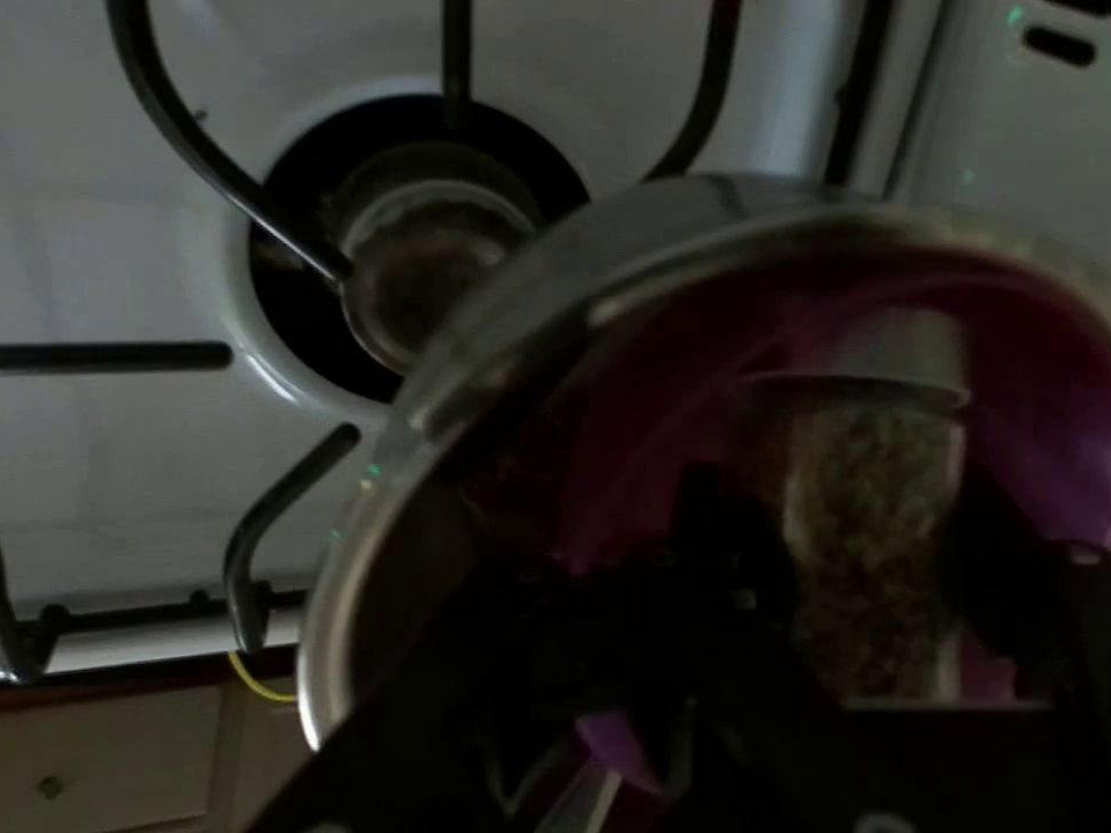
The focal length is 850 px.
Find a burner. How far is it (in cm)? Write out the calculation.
Location: (428, 194)
Opposite edges: (278, 336), (499, 111)
Size in the image = √((499 − 278)² + (336 − 111)²) = 315 px
True size ≈ 9.4 cm
Distance from the camera = focal length × true size / size in the image = 850 × 9.4 / 315 = 25.4 cm
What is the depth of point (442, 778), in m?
0.084
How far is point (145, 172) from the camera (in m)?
0.215
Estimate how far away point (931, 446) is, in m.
0.144
